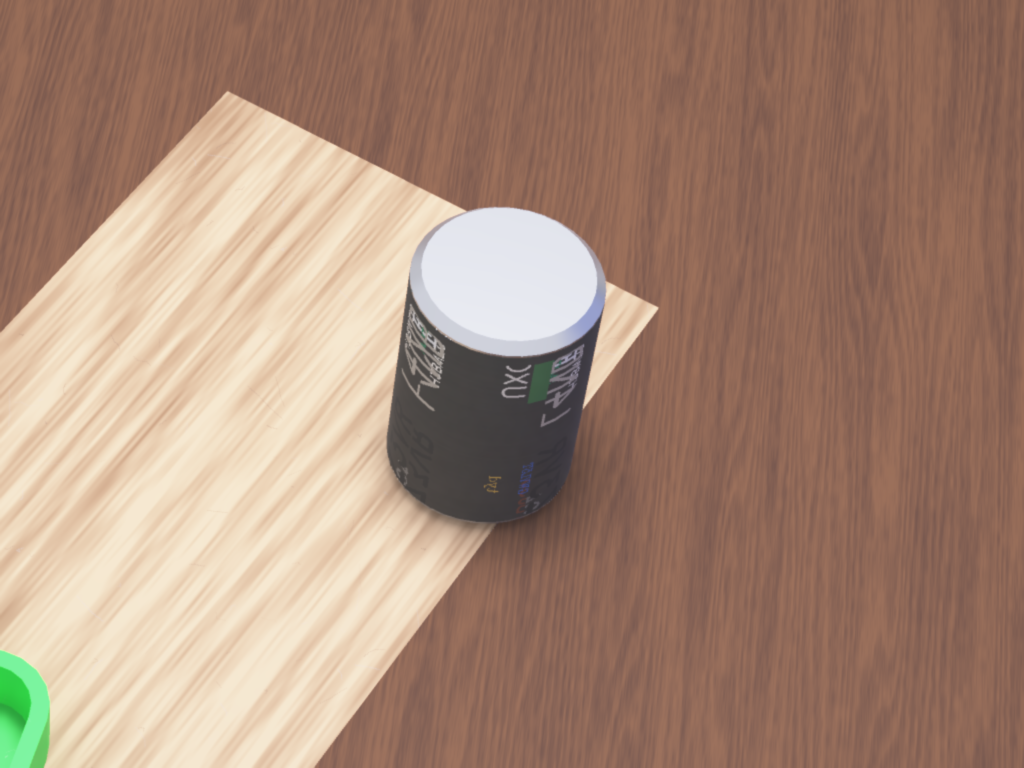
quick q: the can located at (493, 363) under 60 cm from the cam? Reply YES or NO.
NO
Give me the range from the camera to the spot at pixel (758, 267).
138 cm
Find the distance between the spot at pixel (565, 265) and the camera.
122 cm
